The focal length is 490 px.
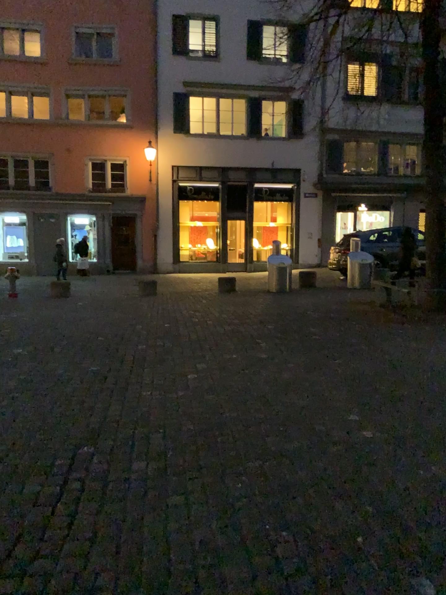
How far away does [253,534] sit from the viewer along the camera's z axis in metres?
2.09

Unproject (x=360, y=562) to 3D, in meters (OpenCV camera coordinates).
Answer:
(0.54, 1.06, 1.92)

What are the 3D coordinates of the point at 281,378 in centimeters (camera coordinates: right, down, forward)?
(52, 77, 431)

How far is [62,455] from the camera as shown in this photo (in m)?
2.85

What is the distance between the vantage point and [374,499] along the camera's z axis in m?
2.35

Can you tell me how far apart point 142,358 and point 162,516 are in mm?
2811

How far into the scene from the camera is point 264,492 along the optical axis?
2420 millimetres

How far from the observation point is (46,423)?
10.9ft

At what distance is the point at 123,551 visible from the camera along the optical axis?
1991 millimetres

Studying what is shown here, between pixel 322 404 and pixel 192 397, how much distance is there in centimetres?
100

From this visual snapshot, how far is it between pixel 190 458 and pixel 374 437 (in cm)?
116

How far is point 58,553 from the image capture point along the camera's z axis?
198cm

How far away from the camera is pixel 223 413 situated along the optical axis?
3.49 meters

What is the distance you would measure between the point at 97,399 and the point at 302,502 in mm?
1987

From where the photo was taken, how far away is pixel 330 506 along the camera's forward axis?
7.53 ft

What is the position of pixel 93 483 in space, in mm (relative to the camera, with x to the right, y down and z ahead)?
(-665, 991, 2535)

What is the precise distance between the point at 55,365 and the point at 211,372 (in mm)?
1510
